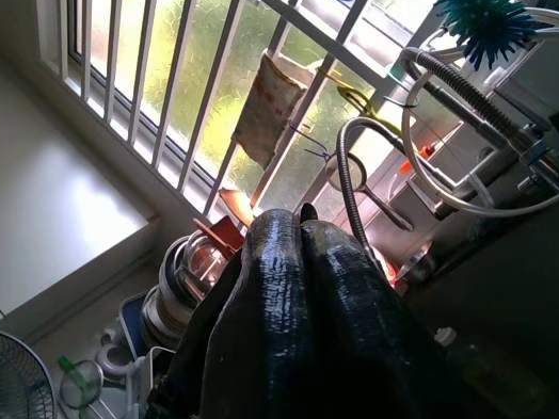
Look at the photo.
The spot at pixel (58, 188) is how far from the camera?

~115.4 centimetres

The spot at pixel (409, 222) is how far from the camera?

~74.7 centimetres

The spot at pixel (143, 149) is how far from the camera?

~115.3 centimetres

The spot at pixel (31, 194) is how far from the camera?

~111.1 centimetres

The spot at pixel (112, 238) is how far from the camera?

~114.0 centimetres

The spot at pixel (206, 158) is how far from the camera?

~108.8 centimetres

